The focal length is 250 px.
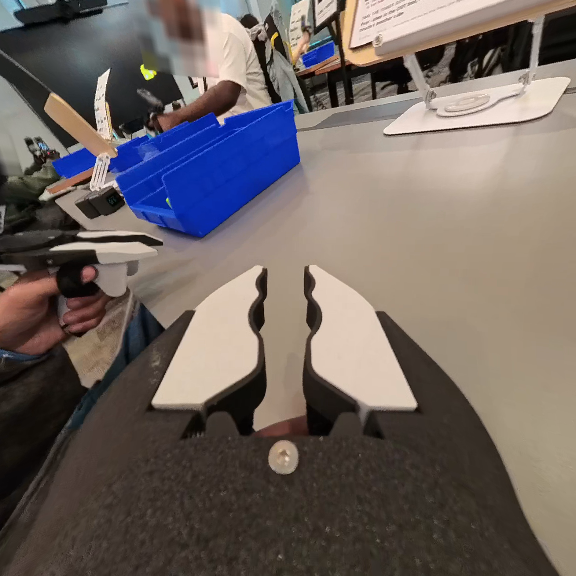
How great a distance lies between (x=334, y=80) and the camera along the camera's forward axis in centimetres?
245.9

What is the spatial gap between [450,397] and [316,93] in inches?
197.04

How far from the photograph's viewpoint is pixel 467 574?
3.7cm

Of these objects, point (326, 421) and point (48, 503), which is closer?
point (48, 503)

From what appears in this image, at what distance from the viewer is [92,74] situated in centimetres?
281.7

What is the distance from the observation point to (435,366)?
2.88 inches

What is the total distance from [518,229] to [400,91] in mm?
3114

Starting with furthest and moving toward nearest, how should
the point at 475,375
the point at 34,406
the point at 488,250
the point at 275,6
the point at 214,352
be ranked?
the point at 275,6 → the point at 34,406 → the point at 488,250 → the point at 475,375 → the point at 214,352

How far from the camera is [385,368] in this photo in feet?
0.237

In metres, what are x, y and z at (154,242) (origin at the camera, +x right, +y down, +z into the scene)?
(-0.172, -0.058, 0.314)

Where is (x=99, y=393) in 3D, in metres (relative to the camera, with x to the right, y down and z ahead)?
(-0.274, 0.153, 0.356)

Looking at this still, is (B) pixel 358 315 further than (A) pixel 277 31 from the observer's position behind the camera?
No

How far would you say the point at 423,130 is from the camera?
40.3cm

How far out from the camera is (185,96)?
374.3 centimetres

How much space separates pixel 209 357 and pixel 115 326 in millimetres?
1881

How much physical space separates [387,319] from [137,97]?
441.6 cm

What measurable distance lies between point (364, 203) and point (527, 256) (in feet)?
0.560

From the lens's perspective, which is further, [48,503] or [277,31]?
[277,31]

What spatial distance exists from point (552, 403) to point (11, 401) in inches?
17.74

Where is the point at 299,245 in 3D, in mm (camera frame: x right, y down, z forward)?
(13, -50, 289)

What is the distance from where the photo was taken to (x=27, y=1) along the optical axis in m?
3.038

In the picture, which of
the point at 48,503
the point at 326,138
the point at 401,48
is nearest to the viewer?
the point at 48,503

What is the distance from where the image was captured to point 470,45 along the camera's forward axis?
1.680 metres
